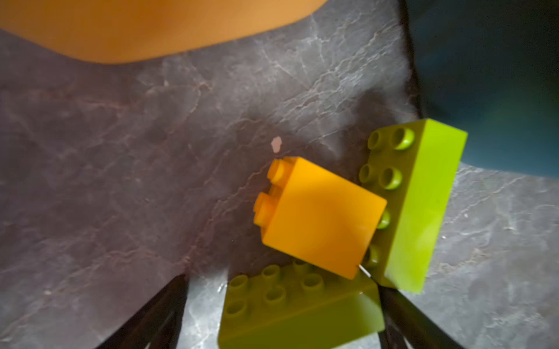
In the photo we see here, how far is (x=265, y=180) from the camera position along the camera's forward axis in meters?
0.100

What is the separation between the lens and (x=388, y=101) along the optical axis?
0.345 ft

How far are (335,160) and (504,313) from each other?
0.149m

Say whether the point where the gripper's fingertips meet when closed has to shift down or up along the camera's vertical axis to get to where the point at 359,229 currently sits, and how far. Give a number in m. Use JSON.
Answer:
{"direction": "up", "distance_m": 0.031}

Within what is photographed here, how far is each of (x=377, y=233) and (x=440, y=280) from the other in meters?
0.076

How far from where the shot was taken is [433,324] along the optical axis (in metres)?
0.065

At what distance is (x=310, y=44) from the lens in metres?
0.098

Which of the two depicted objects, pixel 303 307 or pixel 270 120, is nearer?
pixel 303 307

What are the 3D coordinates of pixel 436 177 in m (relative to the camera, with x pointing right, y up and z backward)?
(0.062, -0.002, -0.077)

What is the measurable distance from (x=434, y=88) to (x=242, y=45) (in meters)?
0.092

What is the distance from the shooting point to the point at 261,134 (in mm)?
98

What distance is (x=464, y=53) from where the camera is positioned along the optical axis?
0.238 ft

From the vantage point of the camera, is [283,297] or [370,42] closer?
[283,297]

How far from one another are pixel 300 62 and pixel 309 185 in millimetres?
62

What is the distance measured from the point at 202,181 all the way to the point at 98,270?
62mm

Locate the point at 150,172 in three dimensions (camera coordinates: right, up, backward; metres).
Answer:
(-0.059, 0.000, -0.092)

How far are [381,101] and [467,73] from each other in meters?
0.035

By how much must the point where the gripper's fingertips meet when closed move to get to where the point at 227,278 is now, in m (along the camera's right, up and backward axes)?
(-0.025, 0.000, -0.007)

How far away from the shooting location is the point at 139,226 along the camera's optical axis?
94 millimetres

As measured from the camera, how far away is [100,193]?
90 millimetres

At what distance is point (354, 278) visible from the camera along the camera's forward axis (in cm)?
7.7

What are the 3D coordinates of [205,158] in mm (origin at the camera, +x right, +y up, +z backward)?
(-35, 6, -95)

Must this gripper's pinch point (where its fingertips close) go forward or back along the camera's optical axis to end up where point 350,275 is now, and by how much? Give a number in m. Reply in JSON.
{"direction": "back", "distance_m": 0.018}

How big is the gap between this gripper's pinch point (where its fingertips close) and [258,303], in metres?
0.014
